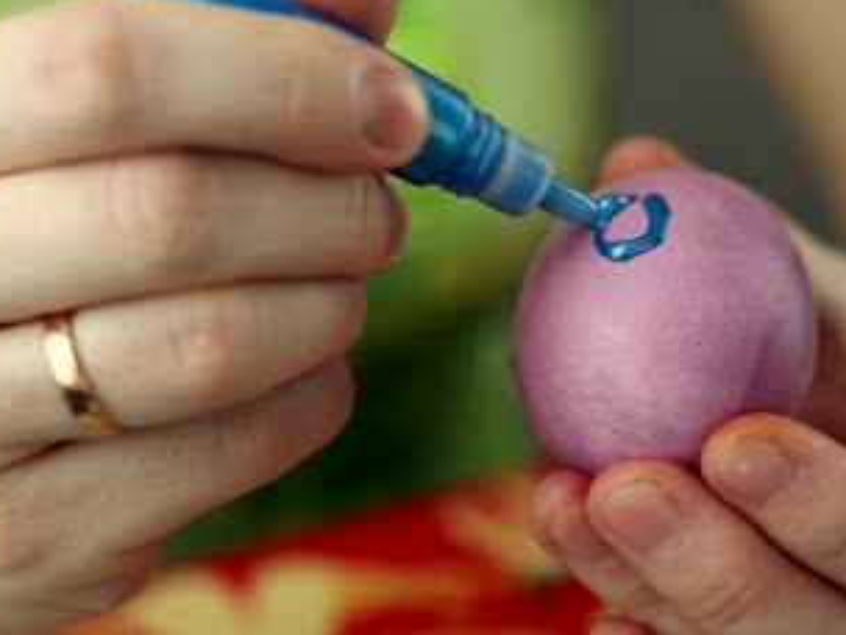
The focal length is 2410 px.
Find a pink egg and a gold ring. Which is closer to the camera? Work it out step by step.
Pink egg: pixel (663, 327), depth ≈ 37.1 cm
Gold ring: pixel (76, 377), depth ≈ 32.8 cm
Compare the depths: 32.8 < 37.1
Closer to the camera: gold ring
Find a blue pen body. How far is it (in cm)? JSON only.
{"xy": [452, 112], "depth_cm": 33.8}
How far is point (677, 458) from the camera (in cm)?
37.4
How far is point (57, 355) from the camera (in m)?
0.33
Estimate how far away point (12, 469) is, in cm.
34.6
